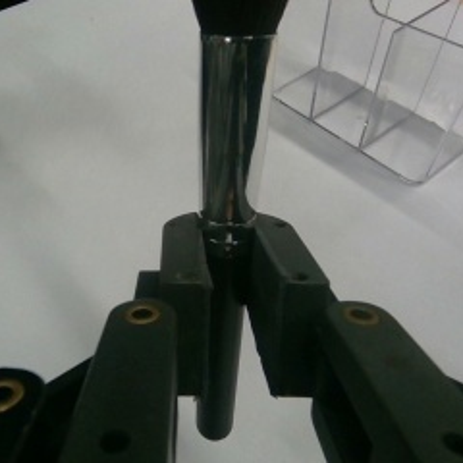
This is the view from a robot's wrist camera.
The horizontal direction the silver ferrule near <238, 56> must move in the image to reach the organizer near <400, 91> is right.
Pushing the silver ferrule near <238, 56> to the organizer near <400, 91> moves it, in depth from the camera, farther
